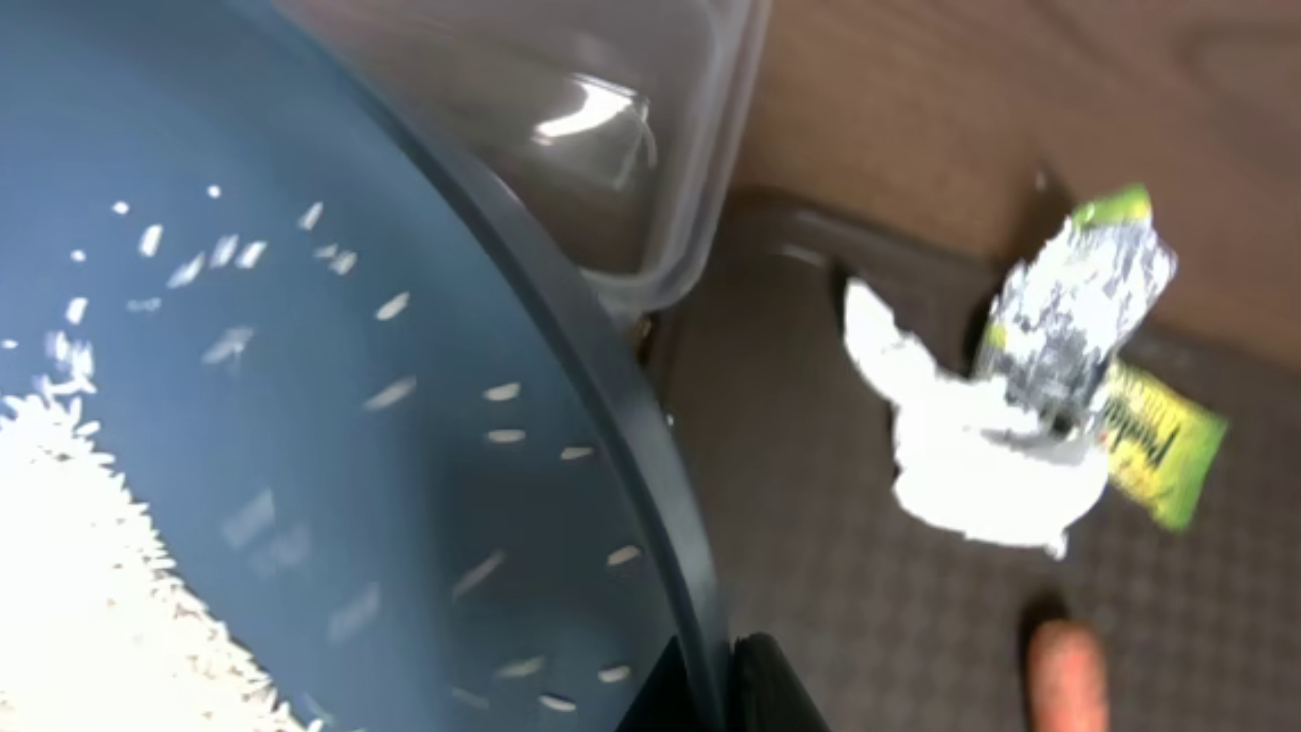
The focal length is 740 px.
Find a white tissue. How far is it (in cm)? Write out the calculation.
Location: (997, 492)
Endpoints: (899, 500), (980, 382)
Apparent span = √((980 − 899)² + (500 − 382)²) = 143 px
Actual span ≈ 6.0 cm
Distance from the camera = focal length × actual span ÷ apparent span = 740 × 6.0 ÷ 143 = 31.0 cm
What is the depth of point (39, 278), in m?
0.136
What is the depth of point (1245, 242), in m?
0.380
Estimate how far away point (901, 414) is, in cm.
30.3
